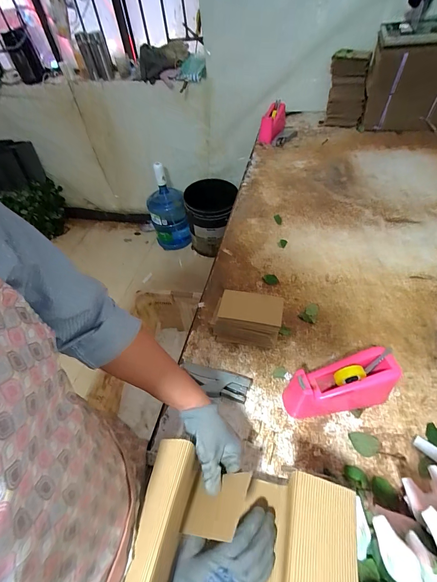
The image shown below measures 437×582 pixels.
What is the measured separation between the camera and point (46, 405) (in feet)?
0.82

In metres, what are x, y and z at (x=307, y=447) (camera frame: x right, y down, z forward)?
(0.164, 0.289, 0.552)

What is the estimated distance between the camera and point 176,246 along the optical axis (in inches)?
76.84

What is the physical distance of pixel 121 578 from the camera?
342 mm

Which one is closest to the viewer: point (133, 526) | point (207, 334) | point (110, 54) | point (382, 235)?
point (133, 526)

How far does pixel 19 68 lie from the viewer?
1614mm

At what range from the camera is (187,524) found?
429 millimetres

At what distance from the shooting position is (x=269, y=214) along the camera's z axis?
0.98m

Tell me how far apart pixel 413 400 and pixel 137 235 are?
1.89 meters

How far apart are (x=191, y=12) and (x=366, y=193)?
1.00 metres

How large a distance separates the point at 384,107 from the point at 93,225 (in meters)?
1.92

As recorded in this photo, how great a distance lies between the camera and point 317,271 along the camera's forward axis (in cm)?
81.9

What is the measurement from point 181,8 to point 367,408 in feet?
5.21

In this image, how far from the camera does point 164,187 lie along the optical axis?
176.1 cm

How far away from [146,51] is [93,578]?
1.76 metres

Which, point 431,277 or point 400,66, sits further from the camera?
point 400,66

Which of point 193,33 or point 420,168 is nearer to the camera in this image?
point 420,168

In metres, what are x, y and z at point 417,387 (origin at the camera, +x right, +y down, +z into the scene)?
(0.403, 0.194, 0.605)

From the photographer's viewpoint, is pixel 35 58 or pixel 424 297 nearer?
pixel 424 297

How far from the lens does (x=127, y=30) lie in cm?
141.3

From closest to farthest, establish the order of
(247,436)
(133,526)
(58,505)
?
(58,505) < (133,526) < (247,436)

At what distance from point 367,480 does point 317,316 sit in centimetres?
34.0

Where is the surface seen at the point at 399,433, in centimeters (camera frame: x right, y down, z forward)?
(33.5, 26.4, 55.3)
